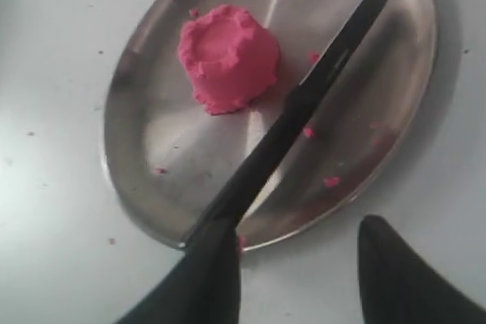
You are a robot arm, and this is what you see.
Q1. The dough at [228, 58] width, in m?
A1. 0.065 metres.

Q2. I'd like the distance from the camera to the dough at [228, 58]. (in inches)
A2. 12.8 inches.

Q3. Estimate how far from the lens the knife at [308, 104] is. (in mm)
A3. 307 millimetres.

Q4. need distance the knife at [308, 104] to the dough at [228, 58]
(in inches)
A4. 2.5 inches.

